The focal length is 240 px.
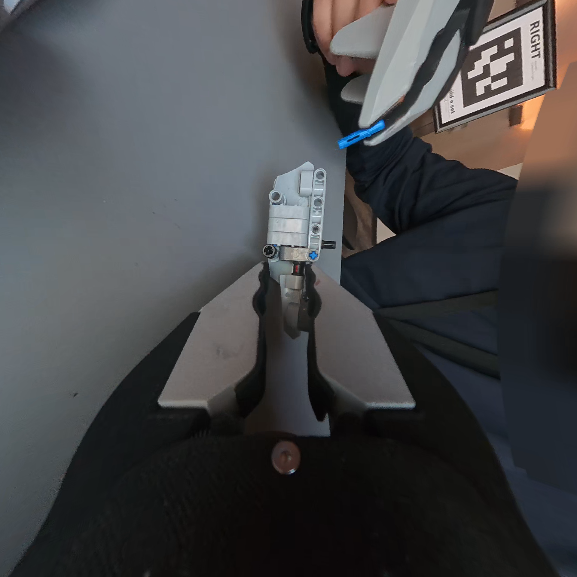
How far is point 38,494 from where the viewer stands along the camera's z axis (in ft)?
0.222

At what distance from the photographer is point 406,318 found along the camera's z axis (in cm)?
29.7

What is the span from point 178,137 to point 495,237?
0.353 meters

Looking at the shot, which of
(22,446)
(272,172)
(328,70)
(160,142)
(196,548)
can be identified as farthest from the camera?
(328,70)

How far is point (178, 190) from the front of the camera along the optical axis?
0.383 feet

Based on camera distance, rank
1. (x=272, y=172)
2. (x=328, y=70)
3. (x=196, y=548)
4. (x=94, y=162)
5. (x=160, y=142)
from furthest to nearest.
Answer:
(x=328, y=70), (x=272, y=172), (x=160, y=142), (x=94, y=162), (x=196, y=548)

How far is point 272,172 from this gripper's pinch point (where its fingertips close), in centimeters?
7.9

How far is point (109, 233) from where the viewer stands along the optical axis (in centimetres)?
9.1

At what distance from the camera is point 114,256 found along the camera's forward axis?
0.299ft

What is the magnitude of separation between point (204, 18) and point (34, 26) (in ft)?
0.346

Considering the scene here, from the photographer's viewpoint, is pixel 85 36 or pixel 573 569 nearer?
pixel 85 36

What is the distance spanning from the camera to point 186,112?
0.127 metres

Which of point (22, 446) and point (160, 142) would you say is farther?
point (160, 142)

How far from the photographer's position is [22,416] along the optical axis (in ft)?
0.222

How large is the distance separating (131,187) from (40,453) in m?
0.094

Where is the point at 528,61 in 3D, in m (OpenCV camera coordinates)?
(0.713, -0.675, 0.720)

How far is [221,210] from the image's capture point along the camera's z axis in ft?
0.447

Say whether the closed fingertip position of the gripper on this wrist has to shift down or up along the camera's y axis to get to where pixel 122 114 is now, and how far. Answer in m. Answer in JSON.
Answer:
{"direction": "up", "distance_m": 0.057}

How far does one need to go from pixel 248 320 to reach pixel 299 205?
81 millimetres

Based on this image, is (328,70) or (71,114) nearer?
(71,114)

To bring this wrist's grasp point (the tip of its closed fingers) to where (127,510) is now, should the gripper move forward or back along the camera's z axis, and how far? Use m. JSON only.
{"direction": "back", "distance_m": 0.109}

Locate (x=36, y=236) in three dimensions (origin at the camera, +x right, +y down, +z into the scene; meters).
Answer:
(-0.078, -0.016, 0.075)

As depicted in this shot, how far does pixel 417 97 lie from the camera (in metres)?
0.134

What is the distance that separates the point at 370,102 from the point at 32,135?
5.42 inches

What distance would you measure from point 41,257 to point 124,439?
0.062 m

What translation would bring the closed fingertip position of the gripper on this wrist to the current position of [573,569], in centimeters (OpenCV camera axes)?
(22.0, 23.1, 3.4)

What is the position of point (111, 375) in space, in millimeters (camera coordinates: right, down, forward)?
(-62, 31, 85)
